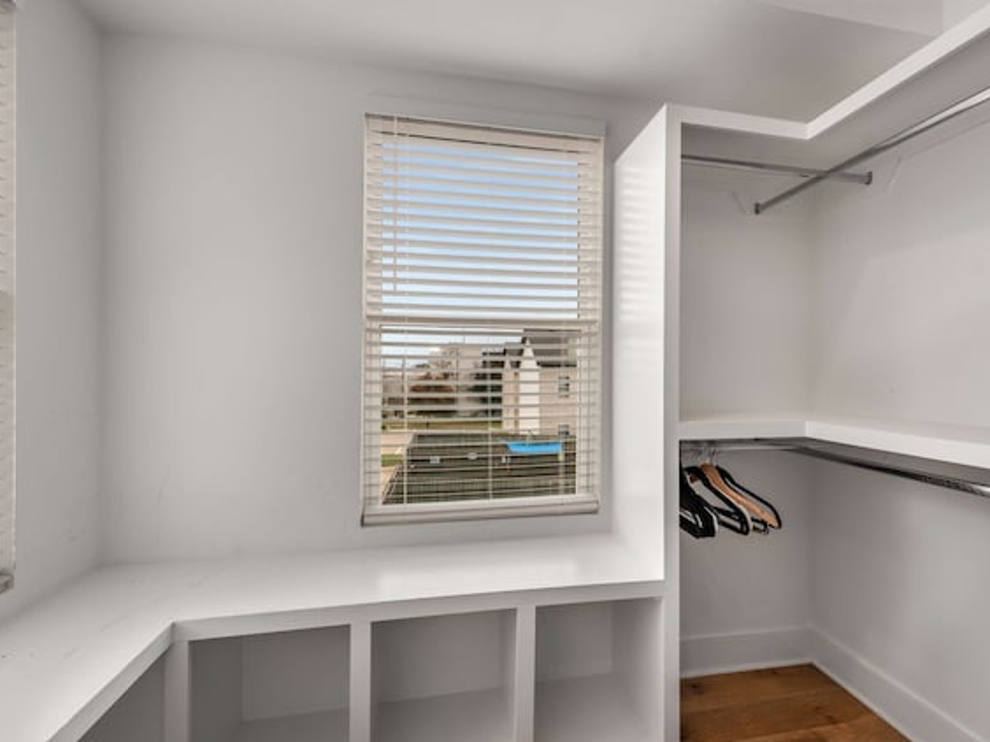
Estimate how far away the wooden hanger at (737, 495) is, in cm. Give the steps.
Endpoints: (710, 461), (774, 529)
Real size ≈ 31.8 cm
Size in the image = √((774 - 710)² + (529 - 461)²) = 93 px
Focal length ≈ 500 px
Distance from the camera = focal length × real size / size in the image = 500 × 31.8 / 93 = 171.0 cm
